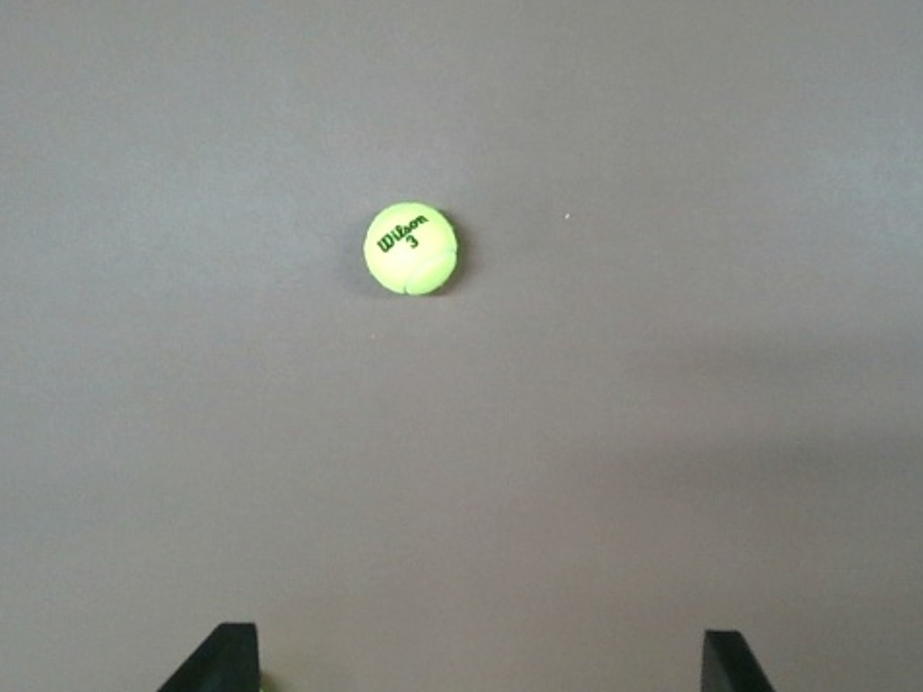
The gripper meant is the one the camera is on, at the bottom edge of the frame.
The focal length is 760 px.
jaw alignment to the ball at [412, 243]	left: 7.4 centimetres, up: 13.2 centimetres
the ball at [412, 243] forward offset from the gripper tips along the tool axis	39.0 centimetres
